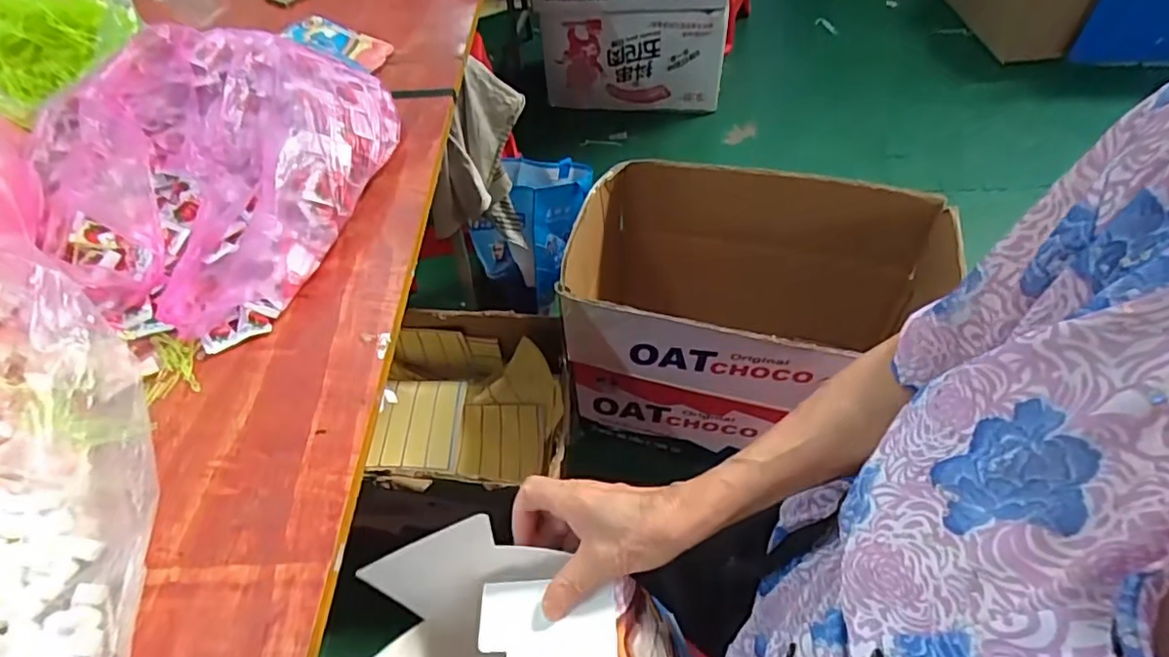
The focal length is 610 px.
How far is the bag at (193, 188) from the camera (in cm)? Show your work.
Opposite edges: (30, 141), (399, 141)
True span: about 35.9 cm
Span in the image = 399 - 30 = 369 px
Distance from the camera = focal length * true span / span in the image = 610 * 35.9 / 369 = 59.3 cm
